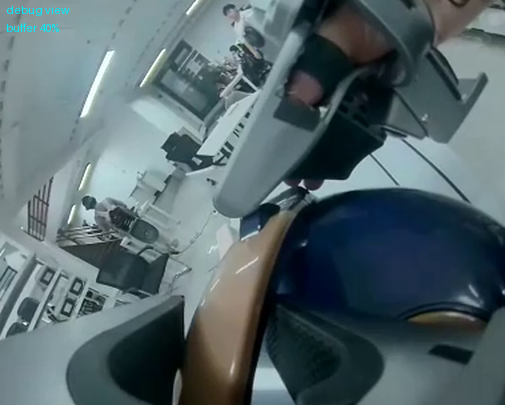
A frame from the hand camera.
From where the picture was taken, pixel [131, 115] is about 402 cm away.
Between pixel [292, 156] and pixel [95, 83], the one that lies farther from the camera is pixel [95, 83].
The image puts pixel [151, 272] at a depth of 201 cm.
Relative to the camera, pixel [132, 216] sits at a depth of 253 cm.
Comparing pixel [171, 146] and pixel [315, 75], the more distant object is pixel [171, 146].
